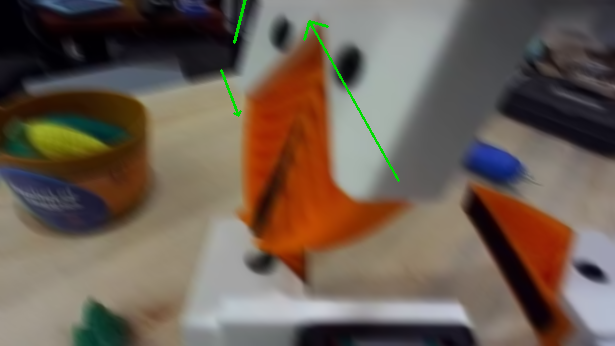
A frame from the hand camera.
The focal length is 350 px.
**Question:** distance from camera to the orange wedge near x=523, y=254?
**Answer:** 112 mm

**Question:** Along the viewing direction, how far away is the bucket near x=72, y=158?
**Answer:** 290 mm

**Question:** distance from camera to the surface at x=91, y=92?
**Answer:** 375 mm

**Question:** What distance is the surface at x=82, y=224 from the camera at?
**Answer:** 339 mm

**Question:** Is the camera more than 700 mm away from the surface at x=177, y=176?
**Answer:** no

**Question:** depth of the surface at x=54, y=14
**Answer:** 1322 mm

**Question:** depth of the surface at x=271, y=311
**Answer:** 90 mm

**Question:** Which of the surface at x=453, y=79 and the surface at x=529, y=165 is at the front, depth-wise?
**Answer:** the surface at x=453, y=79

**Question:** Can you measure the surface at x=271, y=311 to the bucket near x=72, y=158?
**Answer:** 276 mm

